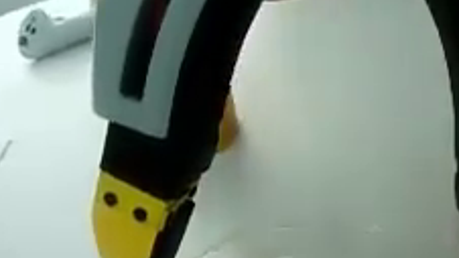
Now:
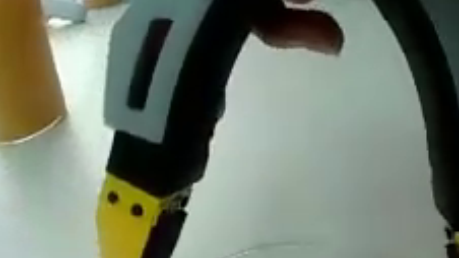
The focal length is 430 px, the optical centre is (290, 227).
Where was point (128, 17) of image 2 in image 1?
moved
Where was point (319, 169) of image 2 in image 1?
out of view
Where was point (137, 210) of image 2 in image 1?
moved
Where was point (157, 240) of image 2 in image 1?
moved
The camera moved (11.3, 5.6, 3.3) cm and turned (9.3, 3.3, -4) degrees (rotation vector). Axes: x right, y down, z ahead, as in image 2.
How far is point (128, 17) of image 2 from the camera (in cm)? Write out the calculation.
Same point in image 1: it moved, so can't triangulate
Estimated depth ≈ 10.5 cm
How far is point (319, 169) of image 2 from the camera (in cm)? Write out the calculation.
Same point in image 1: out of view, so can't triangulate
Estimated depth ≈ 21.6 cm
